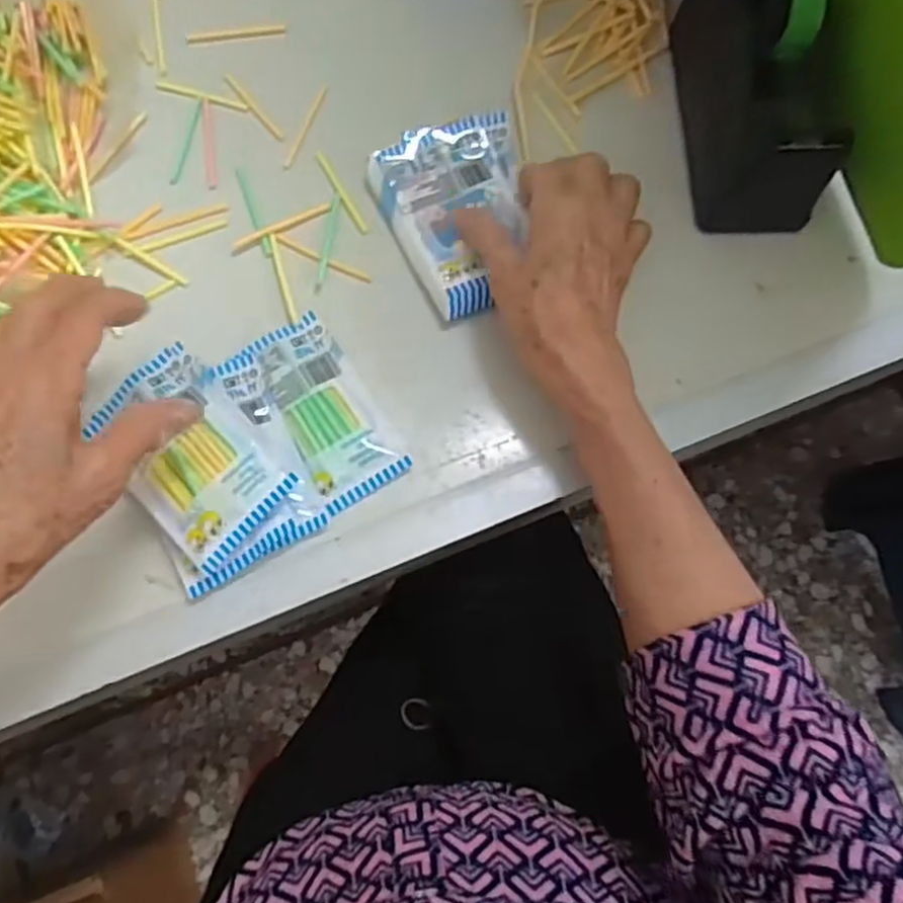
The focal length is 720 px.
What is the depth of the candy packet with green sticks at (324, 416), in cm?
38.6
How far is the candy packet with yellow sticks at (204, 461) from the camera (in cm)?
36.4
